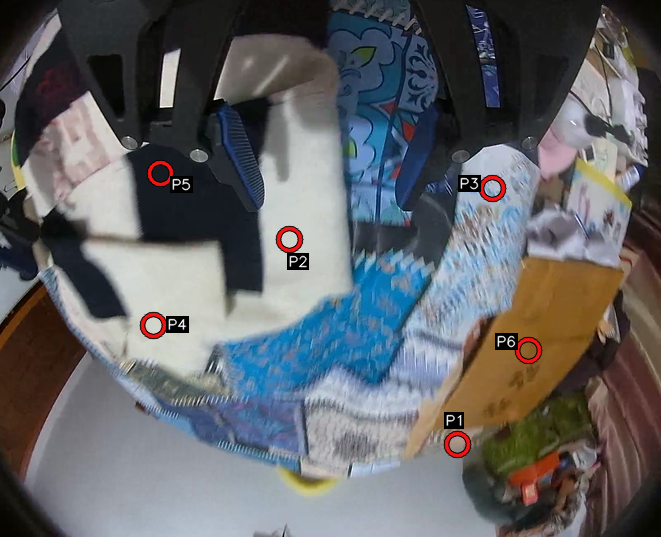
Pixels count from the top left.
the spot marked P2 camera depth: 184 mm.
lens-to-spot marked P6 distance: 335 mm.
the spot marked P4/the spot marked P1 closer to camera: The spot marked P4.
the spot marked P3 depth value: 174 mm.
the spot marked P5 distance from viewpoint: 131 mm.
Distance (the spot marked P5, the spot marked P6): 552 mm.
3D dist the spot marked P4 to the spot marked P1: 921 mm.
